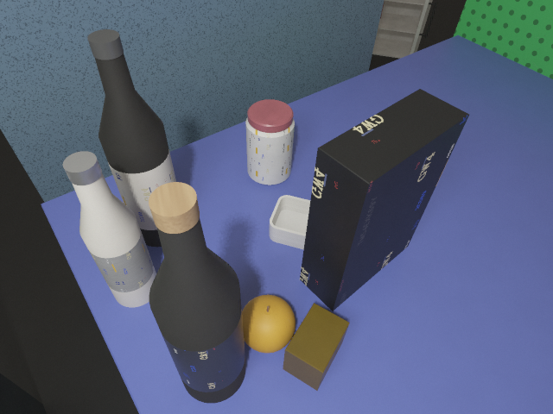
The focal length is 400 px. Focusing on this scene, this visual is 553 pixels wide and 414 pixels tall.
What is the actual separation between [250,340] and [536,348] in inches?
14.33

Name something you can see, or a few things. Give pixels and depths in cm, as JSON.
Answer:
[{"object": "bottle", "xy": [130, 134], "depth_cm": 44.9}, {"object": "block", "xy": [314, 346], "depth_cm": 43.9}, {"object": "jar", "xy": [270, 141], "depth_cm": 61.0}]

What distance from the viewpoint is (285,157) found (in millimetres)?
646

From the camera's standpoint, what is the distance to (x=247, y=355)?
0.491 m

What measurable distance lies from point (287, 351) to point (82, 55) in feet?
2.400

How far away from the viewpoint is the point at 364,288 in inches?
21.97

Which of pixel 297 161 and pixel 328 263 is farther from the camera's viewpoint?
pixel 297 161

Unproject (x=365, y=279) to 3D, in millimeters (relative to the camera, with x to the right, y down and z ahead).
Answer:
(124, 101, 553)

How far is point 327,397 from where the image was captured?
18.17 inches

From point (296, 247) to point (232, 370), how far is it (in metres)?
0.233

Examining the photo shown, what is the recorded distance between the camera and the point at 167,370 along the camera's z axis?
47.6 centimetres

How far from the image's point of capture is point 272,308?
465 millimetres

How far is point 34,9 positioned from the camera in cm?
72.2

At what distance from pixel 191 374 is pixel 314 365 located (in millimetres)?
129

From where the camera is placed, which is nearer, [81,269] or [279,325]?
[279,325]

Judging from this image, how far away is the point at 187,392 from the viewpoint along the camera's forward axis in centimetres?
46.0

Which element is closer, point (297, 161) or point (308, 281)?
point (308, 281)

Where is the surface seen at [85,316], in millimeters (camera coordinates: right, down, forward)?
(-563, 323, 1181)
